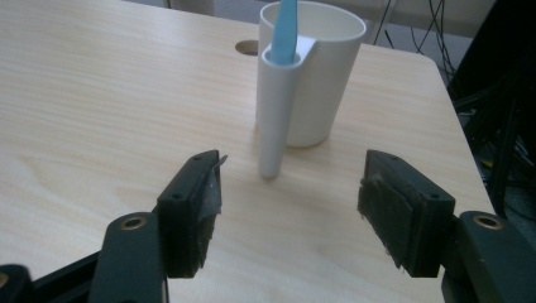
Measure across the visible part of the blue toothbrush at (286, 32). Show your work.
True span ≈ 1.2 cm
Opposite edges: (273, 30), (297, 34)
Span in pixels = √((297 - 273)² + (34 - 30)²) = 24 px
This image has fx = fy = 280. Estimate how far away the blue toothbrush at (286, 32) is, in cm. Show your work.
Depth = focal length × true span / span in pixels = 280 × 1.2 / 24 = 14.0 cm
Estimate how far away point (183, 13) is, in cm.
43.9
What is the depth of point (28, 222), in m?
0.17
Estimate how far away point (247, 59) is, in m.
0.35
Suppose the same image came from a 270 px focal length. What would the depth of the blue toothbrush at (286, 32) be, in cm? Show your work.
Depth = focal length × true span / span in pixels = 270 × 1.2 / 24 = 13.5 cm
